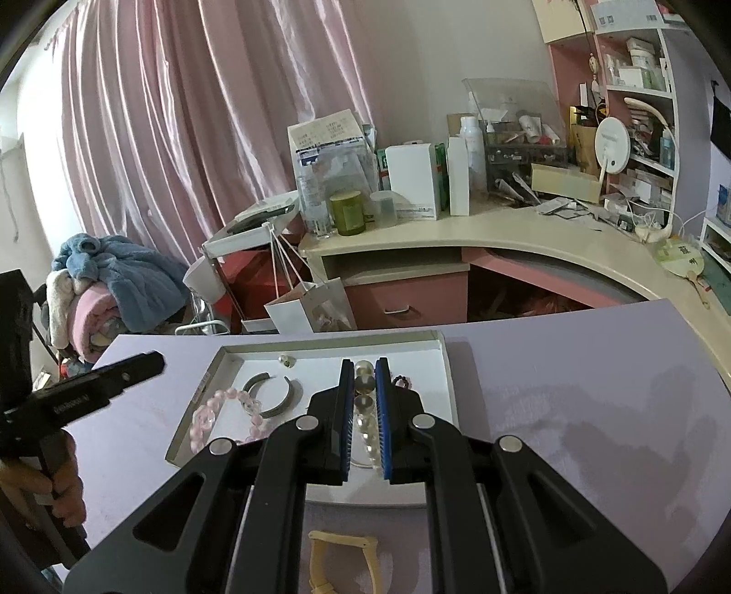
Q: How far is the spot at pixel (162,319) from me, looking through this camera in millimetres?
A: 914
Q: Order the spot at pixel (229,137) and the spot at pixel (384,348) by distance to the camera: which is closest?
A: spot at pixel (384,348)
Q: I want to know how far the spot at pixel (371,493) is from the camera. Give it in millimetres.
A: 196
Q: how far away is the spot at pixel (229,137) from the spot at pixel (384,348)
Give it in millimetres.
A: 961
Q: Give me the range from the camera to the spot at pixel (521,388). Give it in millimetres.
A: 246
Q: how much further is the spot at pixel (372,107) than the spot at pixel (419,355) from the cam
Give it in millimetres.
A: 403
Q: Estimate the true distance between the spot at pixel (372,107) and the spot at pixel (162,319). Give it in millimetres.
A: 1081
